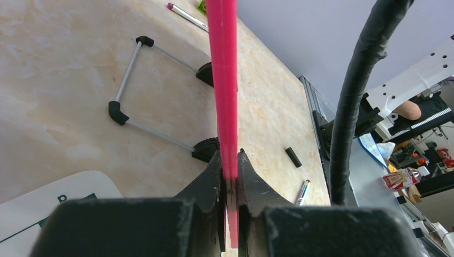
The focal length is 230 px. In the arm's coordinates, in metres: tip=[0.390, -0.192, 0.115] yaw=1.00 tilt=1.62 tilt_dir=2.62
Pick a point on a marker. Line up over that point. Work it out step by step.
Marker: pixel (193, 21)
Going straight down, the gripper lands at: (159, 212)
Gap right in the picture ≈ -0.024 m, after correcting for the viewing angle (in raw pixels, the point is right of the landing spot)
Gap up in the picture ≈ 0.383 m
Picture right, in the arm's axes = (cos(yaw), sin(yaw)) = (cos(1.00), sin(1.00)) = (0.540, 0.841)
Picture up, in the arm's axes = (-sin(yaw), cos(yaw)) = (-0.841, 0.540)
Move = gap right × picture right + gap up × picture up = -0.024 × (0.540, 0.841) + 0.383 × (-0.841, 0.540) = (-0.335, 0.187) m
New position = tip + move = (0.390, -0.192) + (-0.335, 0.187) = (0.055, -0.005) m
Length of the move = √((-0.335)² + 0.187²) = 0.384 m
Lined up already (within 0.02 m)? 0.384 ≥ 0.02, so no
